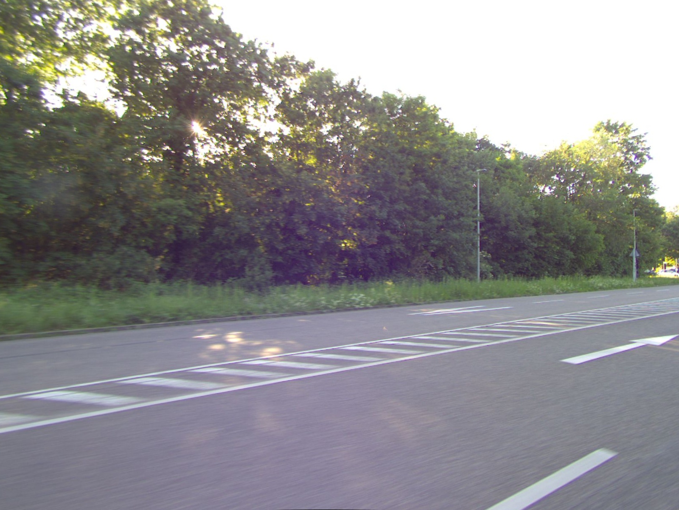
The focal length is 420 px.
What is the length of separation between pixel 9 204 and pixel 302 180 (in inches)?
474

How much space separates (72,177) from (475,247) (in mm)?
25959

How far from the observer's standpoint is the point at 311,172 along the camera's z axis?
24.1 m

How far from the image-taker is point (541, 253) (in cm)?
3881

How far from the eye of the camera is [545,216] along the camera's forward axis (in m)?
39.1

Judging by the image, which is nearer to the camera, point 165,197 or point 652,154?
point 165,197

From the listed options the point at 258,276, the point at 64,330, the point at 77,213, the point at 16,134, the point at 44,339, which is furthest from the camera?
the point at 258,276

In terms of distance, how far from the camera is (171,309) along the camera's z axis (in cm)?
1251

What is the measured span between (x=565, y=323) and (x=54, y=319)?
12.8 meters

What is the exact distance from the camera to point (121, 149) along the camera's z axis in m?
16.9

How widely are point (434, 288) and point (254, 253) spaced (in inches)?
361

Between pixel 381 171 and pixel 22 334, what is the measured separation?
18851 mm

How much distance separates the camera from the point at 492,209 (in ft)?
120

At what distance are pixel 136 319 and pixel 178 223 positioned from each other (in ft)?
28.0

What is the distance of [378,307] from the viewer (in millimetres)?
15704

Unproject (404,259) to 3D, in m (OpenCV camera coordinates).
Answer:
(4.45, 0.28, 29.13)

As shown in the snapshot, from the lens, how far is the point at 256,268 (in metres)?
20.3

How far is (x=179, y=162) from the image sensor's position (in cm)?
2313

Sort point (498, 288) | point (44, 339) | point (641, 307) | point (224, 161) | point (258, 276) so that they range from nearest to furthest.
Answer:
point (44, 339) < point (641, 307) < point (258, 276) < point (224, 161) < point (498, 288)

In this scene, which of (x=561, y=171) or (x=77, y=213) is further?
(x=561, y=171)

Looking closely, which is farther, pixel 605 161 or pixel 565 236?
pixel 605 161

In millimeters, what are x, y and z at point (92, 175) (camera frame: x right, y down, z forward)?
(-10291, -3177, 17112)

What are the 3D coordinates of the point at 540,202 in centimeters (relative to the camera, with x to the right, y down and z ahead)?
(1895, -481, 4011)
